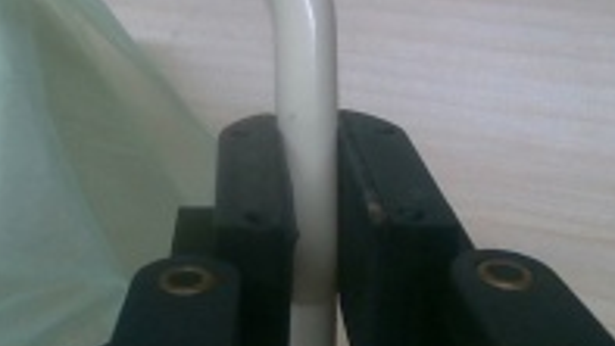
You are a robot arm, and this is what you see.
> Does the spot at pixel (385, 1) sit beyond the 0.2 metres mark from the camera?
Yes
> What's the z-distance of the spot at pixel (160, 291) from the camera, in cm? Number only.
6.7
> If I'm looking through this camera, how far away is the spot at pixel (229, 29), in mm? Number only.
283
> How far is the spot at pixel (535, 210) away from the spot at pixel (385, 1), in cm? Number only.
10.2
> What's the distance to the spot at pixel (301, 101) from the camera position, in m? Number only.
0.092
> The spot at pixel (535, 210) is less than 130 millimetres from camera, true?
No
